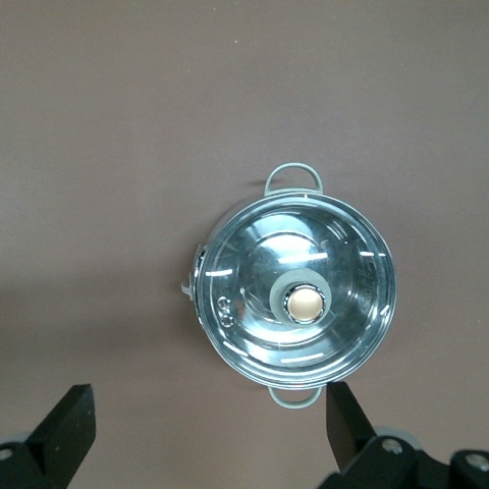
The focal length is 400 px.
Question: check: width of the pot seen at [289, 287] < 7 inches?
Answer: No

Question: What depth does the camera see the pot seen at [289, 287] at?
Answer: Approximately 16.7 inches

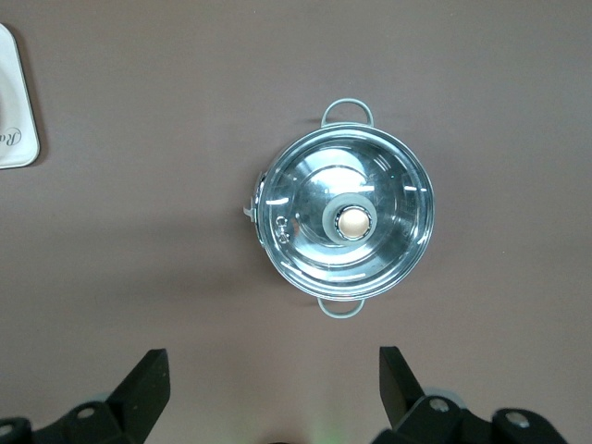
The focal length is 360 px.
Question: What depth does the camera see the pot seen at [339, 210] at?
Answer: Approximately 17.2 inches

